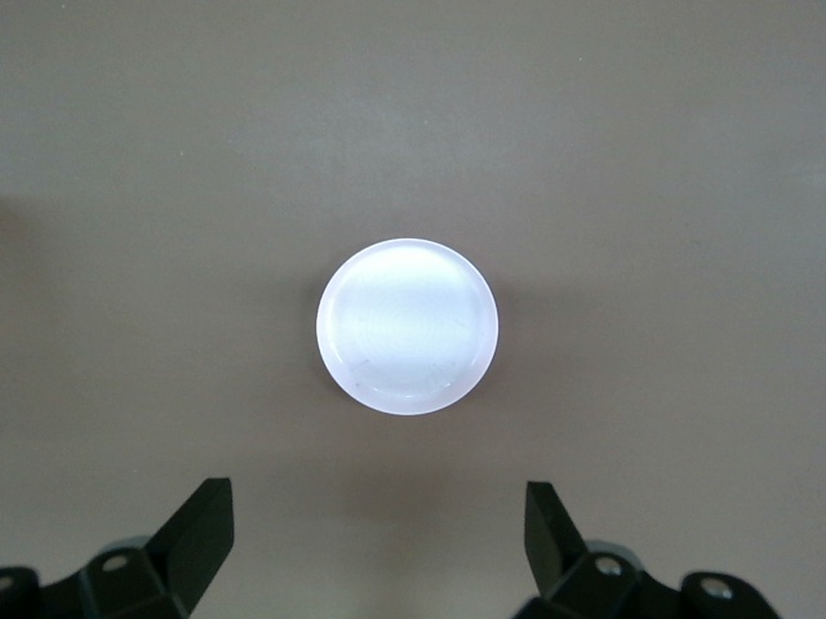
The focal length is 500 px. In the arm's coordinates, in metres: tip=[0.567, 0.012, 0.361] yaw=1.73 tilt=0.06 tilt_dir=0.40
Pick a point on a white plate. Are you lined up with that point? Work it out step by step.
White plate: at (408, 323)
Spot straight below the gripper: (397, 308)
Gap right in the picture ≈ 0.012 m
Gap up in the picture ≈ -0.015 m
Picture right, in the arm's axes = (cos(yaw), sin(yaw)) = (cos(1.73), sin(1.73)) = (-0.159, 0.987)
Picture up, in the arm's axes = (-sin(yaw), cos(yaw)) = (-0.987, -0.159)
Move = gap right · picture right + gap up · picture up = 0.012 · (-0.159, 0.987) + (-0.015) · (-0.987, -0.159) = (0.013, 0.014) m
New position = tip + move = (0.567, 0.012) + (0.013, 0.014) = (0.580, 0.026) m
Distance to move = √(0.013² + 0.014²) = 0.019 m
Lined up (within 0.02 m)? 0.019 < 0.02, so yes
